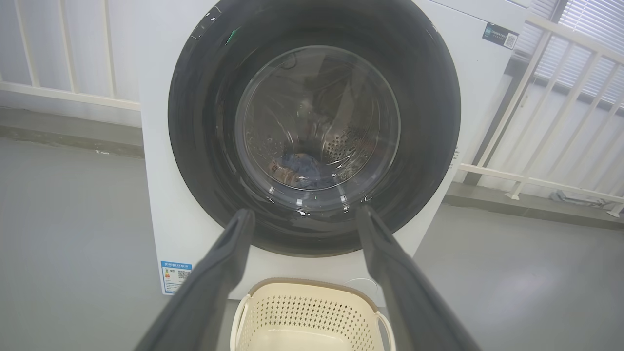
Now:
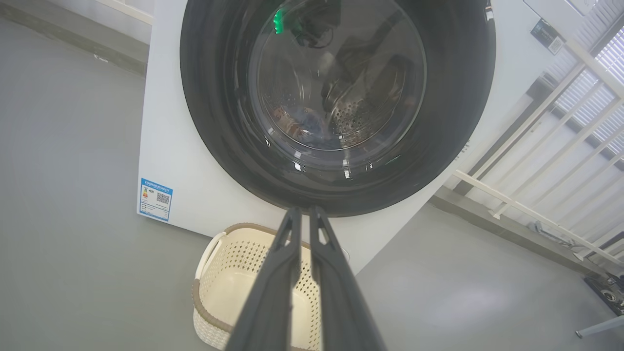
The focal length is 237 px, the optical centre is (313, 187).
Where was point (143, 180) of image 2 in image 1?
[163, 263]
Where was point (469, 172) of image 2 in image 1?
[473, 162]
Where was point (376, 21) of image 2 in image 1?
[337, 69]
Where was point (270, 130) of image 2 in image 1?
[270, 190]
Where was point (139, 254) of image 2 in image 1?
hidden
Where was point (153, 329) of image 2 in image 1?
out of view
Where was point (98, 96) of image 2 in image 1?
[106, 188]
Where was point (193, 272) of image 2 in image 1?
[227, 344]
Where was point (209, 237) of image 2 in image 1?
[236, 299]
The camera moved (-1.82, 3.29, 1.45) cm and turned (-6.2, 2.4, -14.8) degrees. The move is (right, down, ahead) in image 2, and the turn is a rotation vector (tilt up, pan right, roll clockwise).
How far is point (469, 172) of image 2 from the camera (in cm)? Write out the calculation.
Same point in image 1: (473, 162)
Lens distortion: small
Without the rotation = (473, 162) rotated by (6.2, -2.4, 14.8) degrees = (464, 177)
Shift in x = 464 - 469 = -5 px, too small to triangulate
Depth by eye ≈ 167.3 cm
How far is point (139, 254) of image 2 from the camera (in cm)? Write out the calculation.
Same point in image 1: hidden, so can't triangulate
Depth by eye ≈ 51.1 cm
